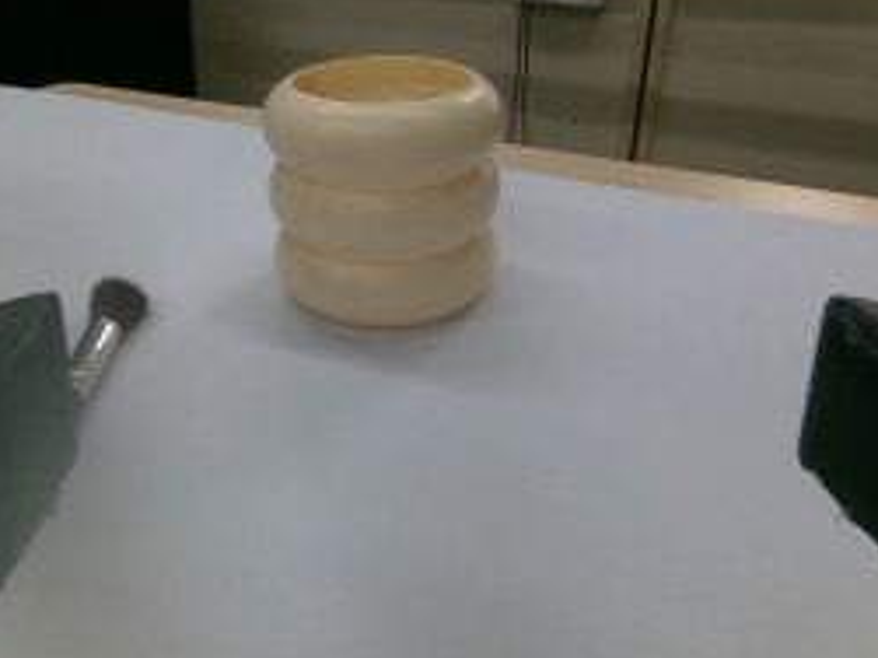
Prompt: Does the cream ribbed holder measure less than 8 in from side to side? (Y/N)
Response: Y

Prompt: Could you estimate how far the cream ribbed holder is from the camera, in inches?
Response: approx. 11.3 in

